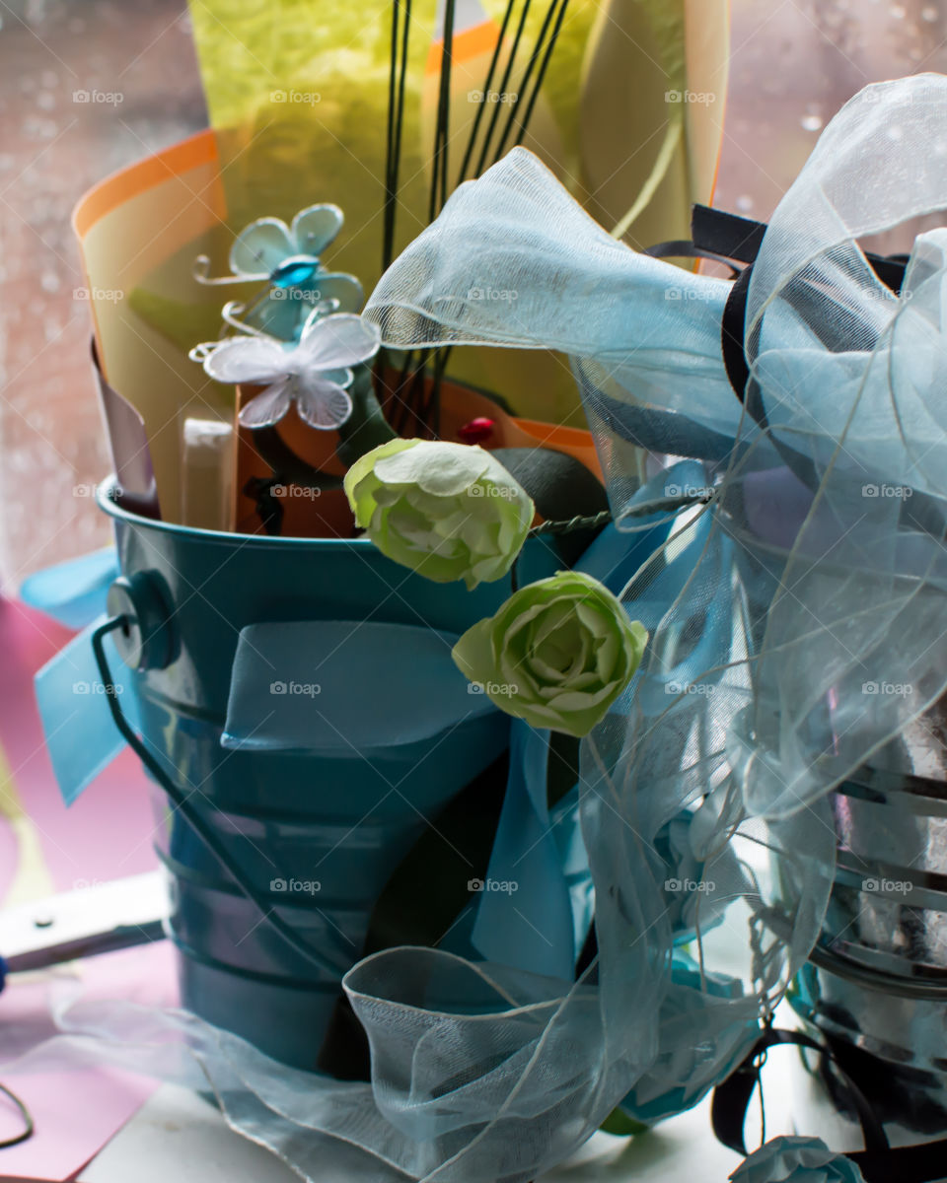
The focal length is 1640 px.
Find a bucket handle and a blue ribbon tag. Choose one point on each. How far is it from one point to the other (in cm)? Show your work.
Bucket handle: at (195, 817), depth ≈ 33.1 cm
Blue ribbon tag: at (81, 711), depth ≈ 38.1 cm
Gap across the image ≈ 3.9 cm
Depth gap = 38.1 − 33.1 = 5.0 cm
Straight-line distance = √(gap across the image² + depth gap²) = √(3.9² + 5.0²) = 6.3 cm
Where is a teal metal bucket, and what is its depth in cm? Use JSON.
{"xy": [272, 794], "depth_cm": 32.2}
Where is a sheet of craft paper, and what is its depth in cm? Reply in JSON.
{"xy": [160, 292], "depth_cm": 39.3}
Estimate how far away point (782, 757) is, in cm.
26.4
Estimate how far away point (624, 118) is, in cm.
37.6
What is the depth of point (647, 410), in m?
0.296
